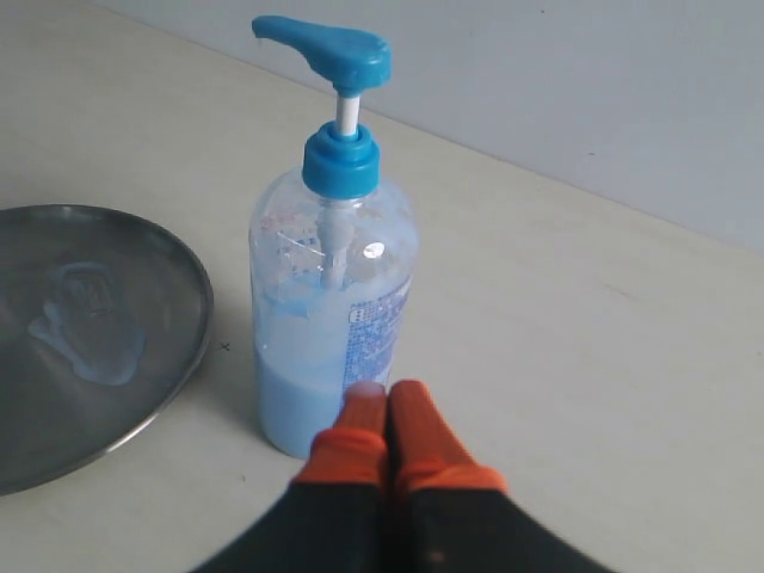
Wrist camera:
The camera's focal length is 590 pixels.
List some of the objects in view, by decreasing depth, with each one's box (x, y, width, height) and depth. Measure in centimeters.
- gray metal plate: [0, 205, 212, 290], 43.8 cm
- blue pump bottle: [249, 16, 169, 442], 26.7 cm

